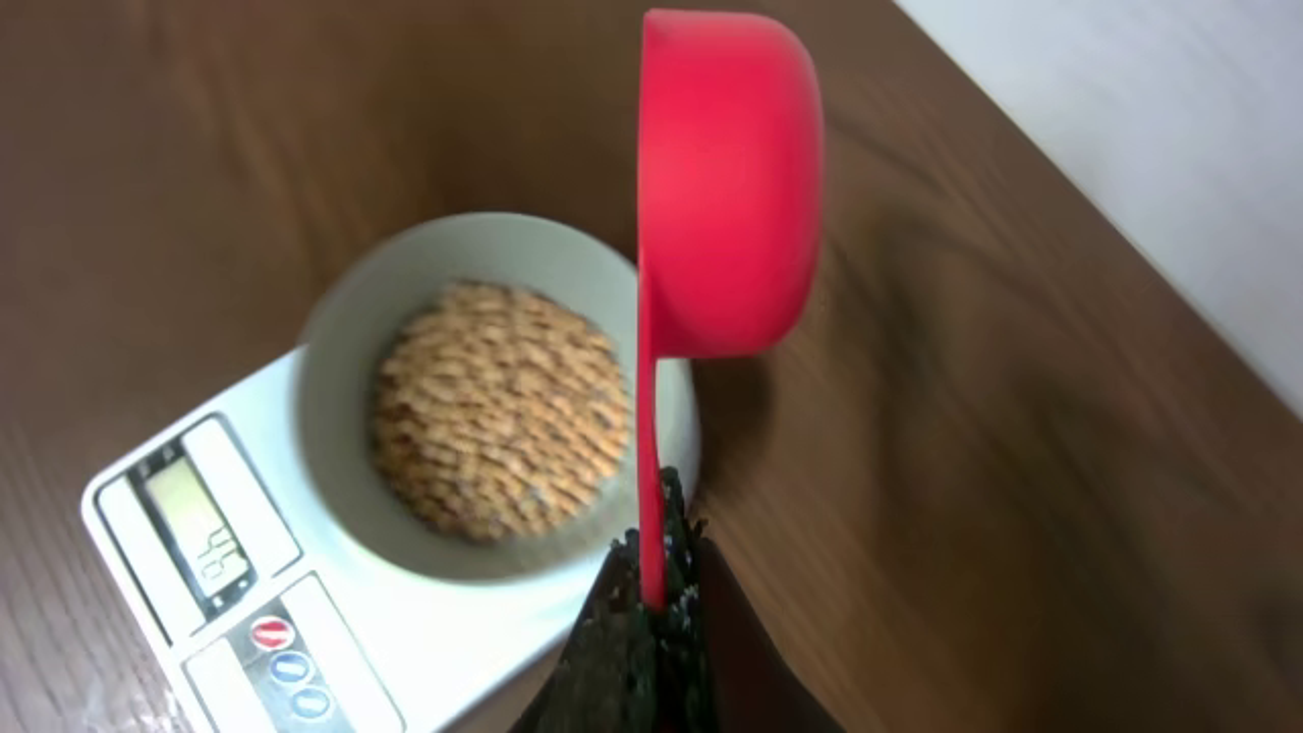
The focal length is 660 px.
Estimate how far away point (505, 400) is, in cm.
23.7
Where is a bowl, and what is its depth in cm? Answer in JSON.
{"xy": [518, 251], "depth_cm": 23.3}
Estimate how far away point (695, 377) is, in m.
0.300
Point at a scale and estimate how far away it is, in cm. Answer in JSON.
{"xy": [310, 640], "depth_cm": 23.6}
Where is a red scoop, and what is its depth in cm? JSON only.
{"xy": [729, 115], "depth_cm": 9.9}
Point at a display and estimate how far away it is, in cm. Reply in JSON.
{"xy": [200, 532], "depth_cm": 24.5}
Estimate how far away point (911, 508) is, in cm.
29.2
